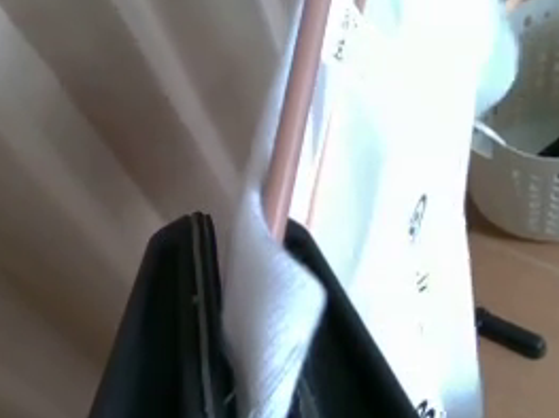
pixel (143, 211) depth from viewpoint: 1.00 meters
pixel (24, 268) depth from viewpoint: 0.86 meters
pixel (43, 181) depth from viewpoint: 0.83 meters
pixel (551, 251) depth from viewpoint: 1.47 meters
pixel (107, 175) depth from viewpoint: 0.93 meters
